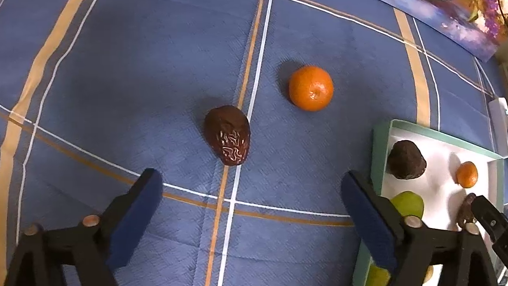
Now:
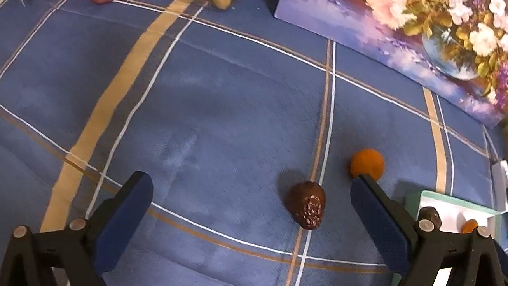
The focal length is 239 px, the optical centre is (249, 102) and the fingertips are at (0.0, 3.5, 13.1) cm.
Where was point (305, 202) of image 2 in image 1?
[217, 130]
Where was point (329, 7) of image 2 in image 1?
out of view
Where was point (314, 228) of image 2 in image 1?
[238, 163]
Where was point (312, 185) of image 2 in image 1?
[227, 109]
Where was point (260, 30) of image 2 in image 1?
out of view
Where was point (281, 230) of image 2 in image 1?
[201, 167]
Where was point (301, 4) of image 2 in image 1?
out of view
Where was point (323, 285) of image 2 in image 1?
[262, 239]
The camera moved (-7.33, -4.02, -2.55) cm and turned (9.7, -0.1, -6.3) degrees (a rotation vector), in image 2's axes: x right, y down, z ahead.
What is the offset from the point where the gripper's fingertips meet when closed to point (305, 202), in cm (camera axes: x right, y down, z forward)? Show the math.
Match in image 1: (217, 130)
Lens distortion: small
Without the rotation = (217, 130) rotated by (-9.7, 0.1, 6.3) degrees = (211, 168)
Parallax in x = 211 − 305 = -94 px
Pixels from centre = 211 − 249 = -38 px
Depth = (focal length × move right − pixels from centre × move ahead) / parallax = (239 × (-7.33) − (-38) × (-2.55)) / (-94) = (-1751.87 − 96.9) / (-94) = -1848.77 / (-94) = 19.7 cm
Right of the camera ≈ 5.0 cm
Down from the camera ≈ 9.0 cm
From the fingertips = (right, down, depth) − fingertips = (5.0, 9.0, 19.7) − (0.0, 3.5, 13.1) = (5.0, 5.5, 6.6) cm
Between the fingers? no
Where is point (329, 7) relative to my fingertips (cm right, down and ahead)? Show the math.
Match in image 1: out of view, so can't triangulate
Depth by eye ≈ 30.5 cm
Right of the camera ≈ 11.3 cm
Down from the camera ≈ -13.4 cm
From the fingertips = (right, down, depth) − fingertips = (11.3, -13.4, 30.5) − (0.0, 3.5, 13.1) = (11.3, -16.9, 17.4) cm
Between the fingers? no
